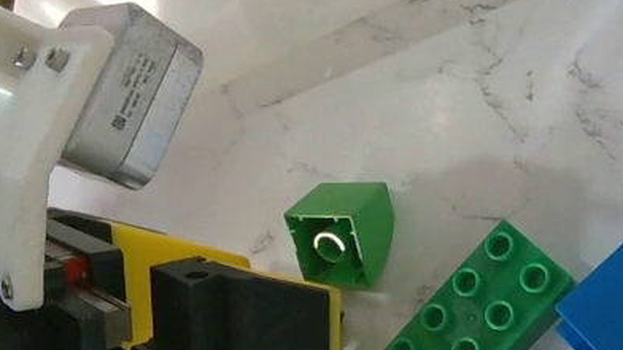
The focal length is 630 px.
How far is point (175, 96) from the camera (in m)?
0.17
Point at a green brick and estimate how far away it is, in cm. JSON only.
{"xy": [491, 309], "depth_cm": 20.0}
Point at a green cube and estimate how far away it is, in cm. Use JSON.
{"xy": [344, 221], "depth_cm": 23.7}
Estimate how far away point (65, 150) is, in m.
0.15
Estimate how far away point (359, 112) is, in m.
0.28
